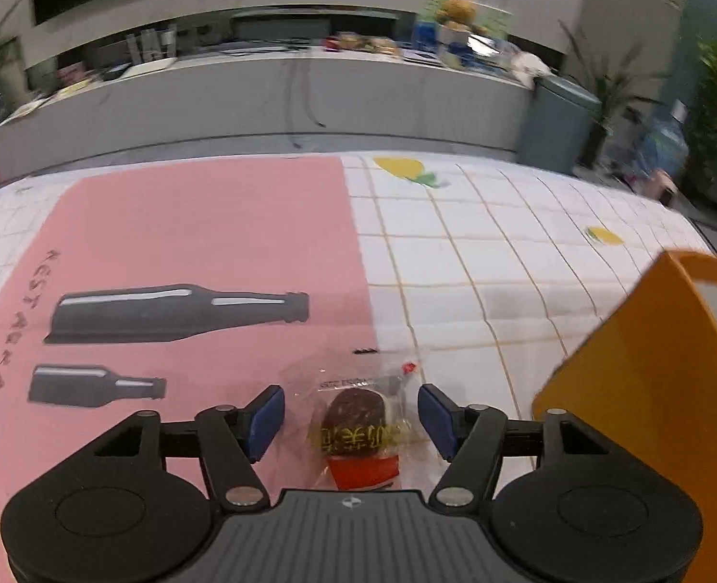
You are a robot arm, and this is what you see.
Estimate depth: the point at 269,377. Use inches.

6 inches

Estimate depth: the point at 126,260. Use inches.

8 inches

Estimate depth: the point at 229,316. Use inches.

7 inches

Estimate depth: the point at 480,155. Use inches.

49 inches

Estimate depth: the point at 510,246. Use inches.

10 inches

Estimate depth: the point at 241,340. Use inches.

7 inches

